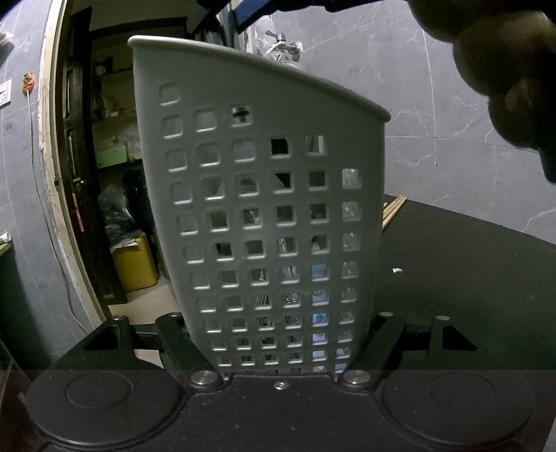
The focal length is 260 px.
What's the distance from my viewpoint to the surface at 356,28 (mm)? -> 480 mm.
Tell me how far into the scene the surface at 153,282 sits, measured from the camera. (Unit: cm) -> 163.6 cm.
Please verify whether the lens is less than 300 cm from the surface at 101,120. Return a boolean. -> True
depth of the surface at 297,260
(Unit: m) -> 0.078 m.
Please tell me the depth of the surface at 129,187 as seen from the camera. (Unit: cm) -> 157.9 cm.
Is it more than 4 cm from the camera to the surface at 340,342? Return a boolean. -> True
